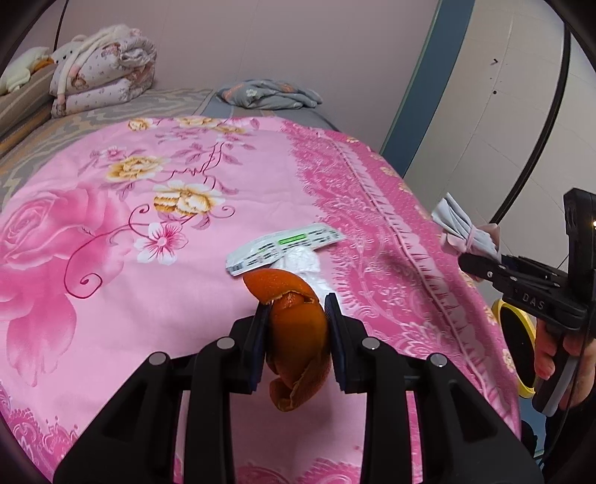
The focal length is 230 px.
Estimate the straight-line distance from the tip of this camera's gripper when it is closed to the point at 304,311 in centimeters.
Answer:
3.3

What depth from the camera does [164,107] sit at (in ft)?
2.503

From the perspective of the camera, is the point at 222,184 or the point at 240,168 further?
the point at 240,168

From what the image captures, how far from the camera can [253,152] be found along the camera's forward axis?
0.423 metres

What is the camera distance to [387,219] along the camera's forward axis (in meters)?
0.363

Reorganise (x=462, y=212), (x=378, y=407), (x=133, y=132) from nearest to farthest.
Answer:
(x=378, y=407)
(x=462, y=212)
(x=133, y=132)

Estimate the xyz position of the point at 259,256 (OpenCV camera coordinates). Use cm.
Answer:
(-3.7, 1.4, 21.1)

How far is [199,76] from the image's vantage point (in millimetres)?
1119

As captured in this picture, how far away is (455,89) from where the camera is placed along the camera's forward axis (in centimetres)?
88.9

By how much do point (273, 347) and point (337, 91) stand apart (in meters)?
1.676

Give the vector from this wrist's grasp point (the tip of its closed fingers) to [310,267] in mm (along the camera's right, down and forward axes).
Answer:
(10, -12, 76)

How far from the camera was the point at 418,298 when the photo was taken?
0.825 feet

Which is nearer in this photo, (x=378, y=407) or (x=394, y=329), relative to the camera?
(x=378, y=407)

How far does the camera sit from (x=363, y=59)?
3.789 feet

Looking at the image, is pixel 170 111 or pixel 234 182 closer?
pixel 234 182

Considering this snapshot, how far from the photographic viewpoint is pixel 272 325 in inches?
3.76

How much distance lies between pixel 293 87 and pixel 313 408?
1284 mm

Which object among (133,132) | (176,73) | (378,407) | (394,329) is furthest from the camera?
(176,73)

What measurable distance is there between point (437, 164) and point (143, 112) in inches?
61.18

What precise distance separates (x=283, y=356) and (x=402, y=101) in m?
1.895

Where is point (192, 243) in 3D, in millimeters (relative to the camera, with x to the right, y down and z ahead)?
(-116, 2, 231)

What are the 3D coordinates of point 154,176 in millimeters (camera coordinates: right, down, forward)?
(-222, -101, 291)

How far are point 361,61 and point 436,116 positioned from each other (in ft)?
2.063

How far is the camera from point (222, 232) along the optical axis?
0.250 m

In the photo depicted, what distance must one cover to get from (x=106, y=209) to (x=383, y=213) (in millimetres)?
430

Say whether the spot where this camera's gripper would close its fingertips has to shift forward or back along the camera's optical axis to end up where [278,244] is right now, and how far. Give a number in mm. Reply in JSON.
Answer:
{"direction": "forward", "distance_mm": 90}

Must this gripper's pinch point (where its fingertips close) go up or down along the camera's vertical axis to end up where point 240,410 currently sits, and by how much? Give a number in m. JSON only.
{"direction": "down", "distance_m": 0.082}
